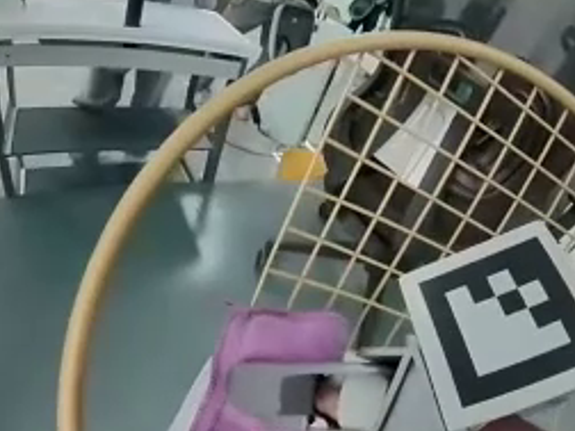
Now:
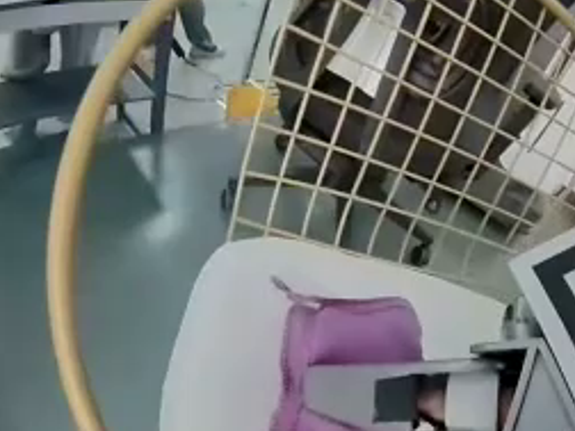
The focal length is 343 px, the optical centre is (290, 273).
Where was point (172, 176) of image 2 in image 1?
[214, 227]
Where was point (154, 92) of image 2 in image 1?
[212, 143]
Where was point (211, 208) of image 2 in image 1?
[245, 264]
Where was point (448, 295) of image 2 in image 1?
hidden
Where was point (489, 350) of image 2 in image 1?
moved
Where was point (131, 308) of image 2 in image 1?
[149, 347]
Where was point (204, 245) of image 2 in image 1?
[232, 297]
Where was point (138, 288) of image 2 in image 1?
[160, 328]
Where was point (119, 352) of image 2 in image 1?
[129, 387]
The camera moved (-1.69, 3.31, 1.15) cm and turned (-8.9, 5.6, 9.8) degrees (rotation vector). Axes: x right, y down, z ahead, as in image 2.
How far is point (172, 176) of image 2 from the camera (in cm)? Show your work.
Same point in image 1: (214, 227)
Lens distortion: too large to triangulate
Depth by eye ~ 94.9 cm
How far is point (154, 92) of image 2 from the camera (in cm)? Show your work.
Same point in image 1: (212, 143)
Lens distortion: too large to triangulate
Depth by eye ~ 95.7 cm
